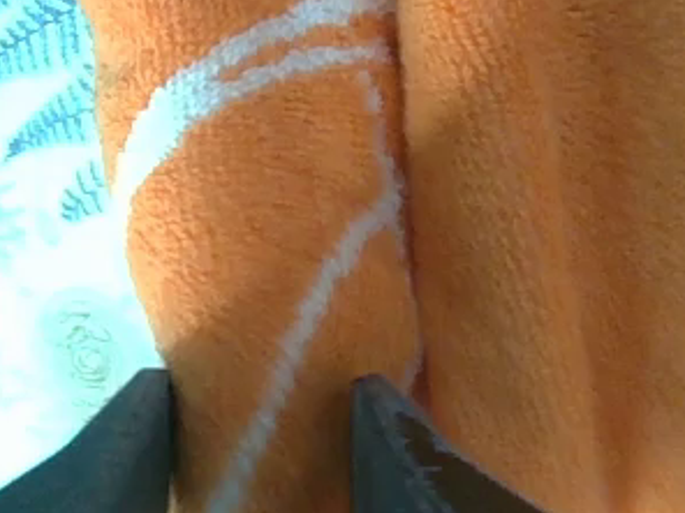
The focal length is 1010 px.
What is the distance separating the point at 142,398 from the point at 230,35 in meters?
0.058

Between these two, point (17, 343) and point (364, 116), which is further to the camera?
point (17, 343)

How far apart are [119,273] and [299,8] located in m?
0.102

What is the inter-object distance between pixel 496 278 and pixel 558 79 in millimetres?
31

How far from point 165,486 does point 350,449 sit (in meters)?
0.027

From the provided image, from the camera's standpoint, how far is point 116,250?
23.4 centimetres

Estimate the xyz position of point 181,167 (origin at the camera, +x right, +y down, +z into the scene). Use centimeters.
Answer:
(-2.4, -1.3, 15.0)

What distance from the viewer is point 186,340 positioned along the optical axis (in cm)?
14.6

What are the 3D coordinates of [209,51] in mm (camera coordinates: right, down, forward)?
(-20, -31, 151)

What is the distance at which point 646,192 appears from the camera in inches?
5.92

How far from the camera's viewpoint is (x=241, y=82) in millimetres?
151

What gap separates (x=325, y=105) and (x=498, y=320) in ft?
0.138

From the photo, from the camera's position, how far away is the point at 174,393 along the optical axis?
14.6 centimetres

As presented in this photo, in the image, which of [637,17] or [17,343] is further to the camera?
[17,343]

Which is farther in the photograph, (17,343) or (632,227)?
(17,343)

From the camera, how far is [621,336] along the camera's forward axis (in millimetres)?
155

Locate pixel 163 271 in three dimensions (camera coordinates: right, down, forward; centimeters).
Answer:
(-2.7, 0.2, 15.0)

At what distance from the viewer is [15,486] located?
0.095 meters

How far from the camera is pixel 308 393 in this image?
5.83 inches

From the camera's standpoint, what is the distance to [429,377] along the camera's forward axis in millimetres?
165

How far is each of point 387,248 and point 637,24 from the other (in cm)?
4.9
